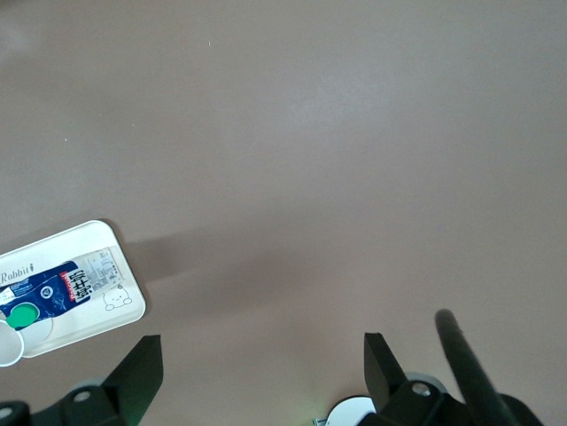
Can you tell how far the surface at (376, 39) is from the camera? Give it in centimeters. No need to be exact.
60

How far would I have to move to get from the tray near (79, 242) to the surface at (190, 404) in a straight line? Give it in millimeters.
415

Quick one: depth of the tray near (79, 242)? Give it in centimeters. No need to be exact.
67

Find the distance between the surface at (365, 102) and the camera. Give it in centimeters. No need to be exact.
62

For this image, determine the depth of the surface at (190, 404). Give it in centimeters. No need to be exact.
74

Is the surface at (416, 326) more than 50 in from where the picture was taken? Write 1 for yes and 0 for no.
0

